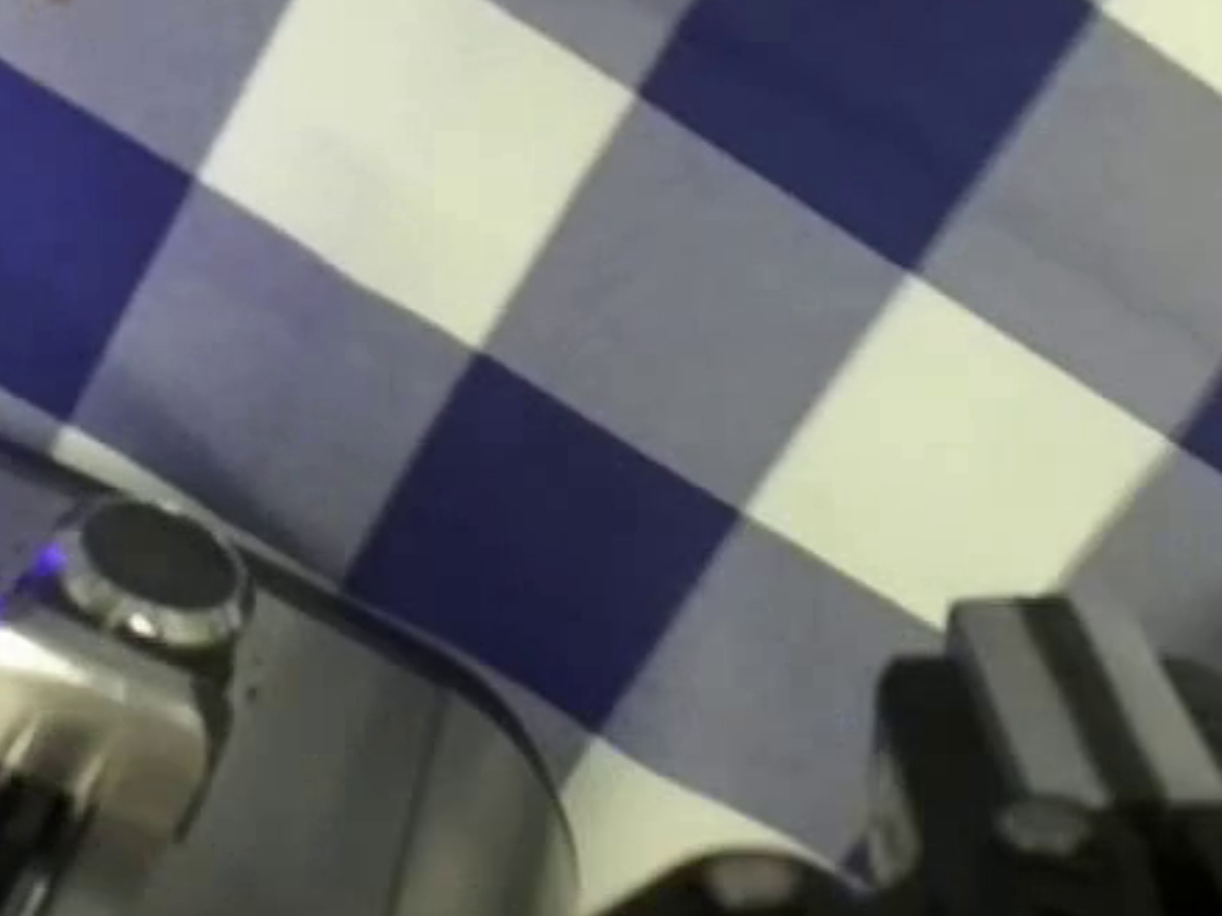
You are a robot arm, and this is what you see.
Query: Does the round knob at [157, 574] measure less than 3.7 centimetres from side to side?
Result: Yes
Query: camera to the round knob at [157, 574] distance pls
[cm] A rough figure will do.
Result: 24
